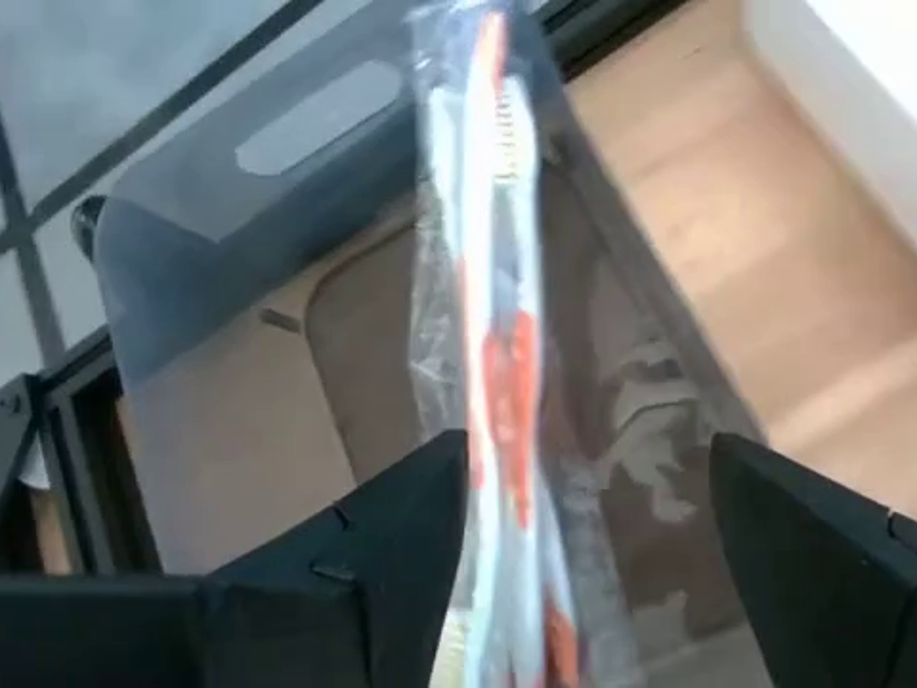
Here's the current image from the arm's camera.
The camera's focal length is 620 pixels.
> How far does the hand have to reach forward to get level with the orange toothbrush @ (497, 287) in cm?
~5.8cm.
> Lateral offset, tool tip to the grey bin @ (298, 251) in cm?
10.1cm to the left.
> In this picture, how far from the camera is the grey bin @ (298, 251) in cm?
~24.1cm.
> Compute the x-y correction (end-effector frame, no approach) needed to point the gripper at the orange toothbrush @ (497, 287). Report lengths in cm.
1.9cm to the left / 1.6cm up.
